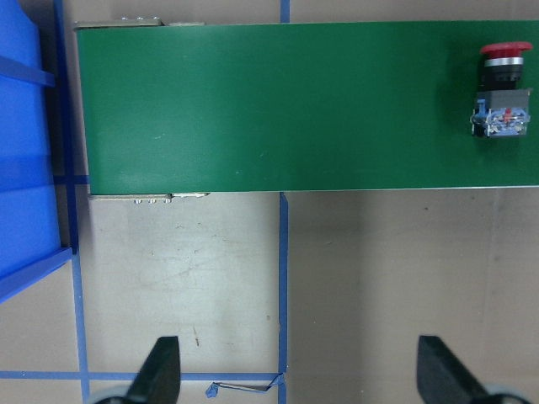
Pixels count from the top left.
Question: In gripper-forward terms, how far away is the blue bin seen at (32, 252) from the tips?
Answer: Around 22.5 cm.

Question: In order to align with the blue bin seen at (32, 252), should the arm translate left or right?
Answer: Left.

